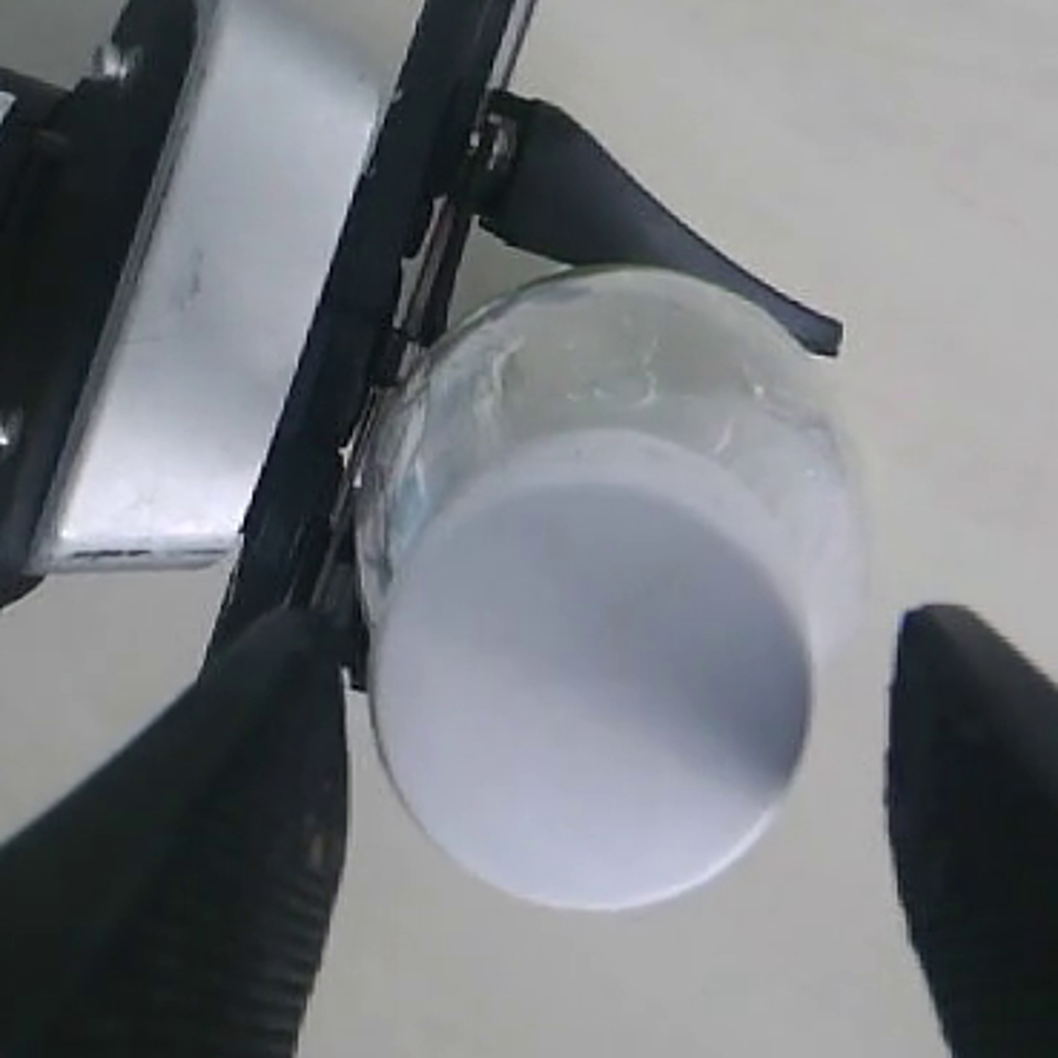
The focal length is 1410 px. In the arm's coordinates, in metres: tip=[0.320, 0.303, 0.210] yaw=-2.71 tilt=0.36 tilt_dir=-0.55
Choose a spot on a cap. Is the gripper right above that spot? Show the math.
Cap: at (597, 678)
Going straight down, the gripper lands at: (631, 711)
Error right in the image ≈ -0.003 m
Error up in the image ≈ 0.003 m
Image right, in the arm's axes = (cos(yaw), sin(yaw)) = (cos(-2.71), sin(-2.71)) = (-0.908, -0.418)
Image up, in the arm's axes = (-sin(yaw), cos(yaw)) = (0.418, -0.908)
Move = error right × image right + error up × image up = -0.003 × (-0.908, -0.418) + 0.003 × (0.418, -0.908) = (0.004, -0.001) m
Target = tip + move = (0.320, 0.303) + (0.004, -0.001) = (0.324, 0.302) m
Length of the move = √(0.004² + (-0.001)²) = 0.004 m
Lined up (within 0.02 m)? 0.004 < 0.02, so yes
